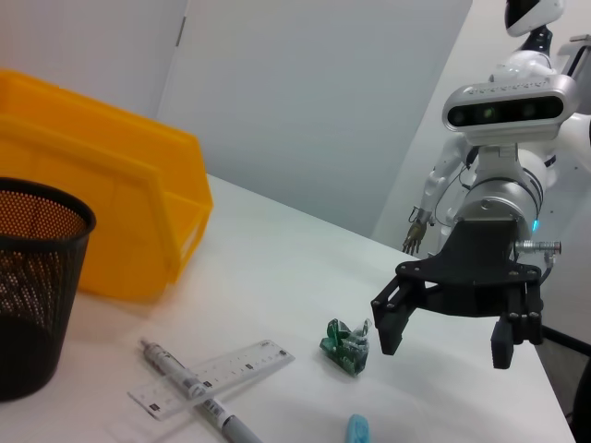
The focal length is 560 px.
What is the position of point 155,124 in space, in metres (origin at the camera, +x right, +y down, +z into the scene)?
(-0.123, -0.092, 0.521)

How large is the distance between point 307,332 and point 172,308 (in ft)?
0.41

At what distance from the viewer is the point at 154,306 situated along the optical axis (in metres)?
0.46

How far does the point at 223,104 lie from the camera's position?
0.87 metres

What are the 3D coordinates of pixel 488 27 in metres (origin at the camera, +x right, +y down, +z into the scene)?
(0.829, -0.818, 2.362)

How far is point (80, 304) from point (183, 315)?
80mm

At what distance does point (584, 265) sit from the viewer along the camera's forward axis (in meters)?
2.04

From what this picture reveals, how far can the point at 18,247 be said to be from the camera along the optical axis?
0.927ft

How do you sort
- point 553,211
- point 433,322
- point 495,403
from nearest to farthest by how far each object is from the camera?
point 495,403, point 433,322, point 553,211

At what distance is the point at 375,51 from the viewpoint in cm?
83.8

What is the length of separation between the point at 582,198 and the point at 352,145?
1317 millimetres

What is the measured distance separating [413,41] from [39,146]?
0.61 m

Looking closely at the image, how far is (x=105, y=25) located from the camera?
64.3cm

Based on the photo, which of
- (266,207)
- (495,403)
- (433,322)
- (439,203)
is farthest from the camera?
(439,203)

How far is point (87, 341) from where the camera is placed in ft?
1.29

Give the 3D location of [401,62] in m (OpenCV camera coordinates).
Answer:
(0.167, -0.243, 0.849)

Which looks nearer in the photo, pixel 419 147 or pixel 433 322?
pixel 433 322

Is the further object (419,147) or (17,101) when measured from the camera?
(419,147)

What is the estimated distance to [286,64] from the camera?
841mm

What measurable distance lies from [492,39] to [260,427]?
2.37m

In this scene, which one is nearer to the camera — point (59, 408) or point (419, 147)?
point (59, 408)

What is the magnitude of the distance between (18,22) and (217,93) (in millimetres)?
380

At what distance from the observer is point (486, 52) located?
94.26 inches
